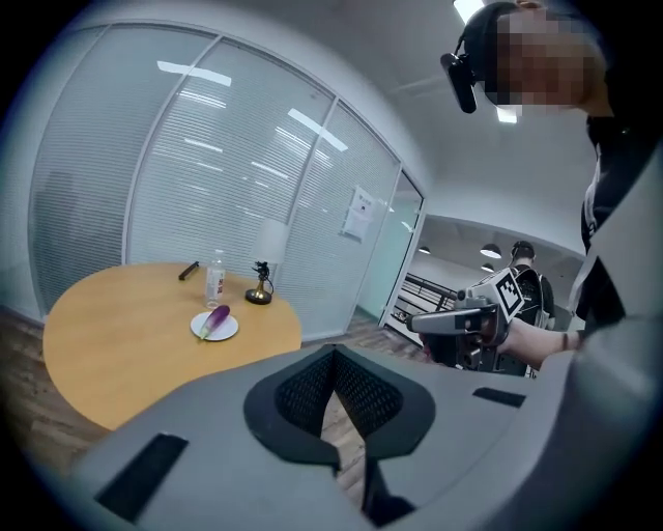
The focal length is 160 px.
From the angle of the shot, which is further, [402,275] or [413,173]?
[402,275]

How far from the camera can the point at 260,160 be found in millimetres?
882

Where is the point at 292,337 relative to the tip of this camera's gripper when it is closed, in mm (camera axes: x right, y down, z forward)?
(-151, 200, 432)

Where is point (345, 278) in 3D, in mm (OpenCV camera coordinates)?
(153, 107, 1712)

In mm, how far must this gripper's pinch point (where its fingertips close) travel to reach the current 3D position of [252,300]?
679

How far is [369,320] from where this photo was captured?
2632mm

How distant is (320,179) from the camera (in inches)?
46.67

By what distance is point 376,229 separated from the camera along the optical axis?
1.757 metres

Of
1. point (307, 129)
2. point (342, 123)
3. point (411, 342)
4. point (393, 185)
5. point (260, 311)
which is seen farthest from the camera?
point (411, 342)

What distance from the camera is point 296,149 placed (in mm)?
990

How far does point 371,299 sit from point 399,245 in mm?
925

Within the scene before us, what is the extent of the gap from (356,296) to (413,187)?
1811 millimetres

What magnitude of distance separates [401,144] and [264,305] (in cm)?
225.7

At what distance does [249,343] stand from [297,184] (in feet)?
3.617

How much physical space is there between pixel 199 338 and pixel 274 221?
504 millimetres

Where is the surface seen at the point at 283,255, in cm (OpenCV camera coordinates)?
(-21.9, -6.0, 69.3)

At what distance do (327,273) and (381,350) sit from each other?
127.2 cm

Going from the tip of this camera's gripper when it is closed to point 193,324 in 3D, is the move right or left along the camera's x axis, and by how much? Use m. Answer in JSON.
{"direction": "left", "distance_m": 0.442}

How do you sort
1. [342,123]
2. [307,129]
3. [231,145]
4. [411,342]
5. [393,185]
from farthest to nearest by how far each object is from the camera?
1. [411,342]
2. [393,185]
3. [342,123]
4. [307,129]
5. [231,145]

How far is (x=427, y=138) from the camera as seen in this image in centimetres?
176.7

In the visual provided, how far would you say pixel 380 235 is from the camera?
5.970 ft

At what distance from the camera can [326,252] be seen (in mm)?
1455

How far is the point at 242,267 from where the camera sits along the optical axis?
1.050m

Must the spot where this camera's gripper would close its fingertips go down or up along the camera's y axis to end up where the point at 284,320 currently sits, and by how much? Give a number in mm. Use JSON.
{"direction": "down", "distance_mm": 167}

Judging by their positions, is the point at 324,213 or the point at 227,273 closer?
the point at 227,273

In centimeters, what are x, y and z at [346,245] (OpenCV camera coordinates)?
(15.2, -23.8, 156.7)

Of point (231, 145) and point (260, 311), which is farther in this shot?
point (231, 145)
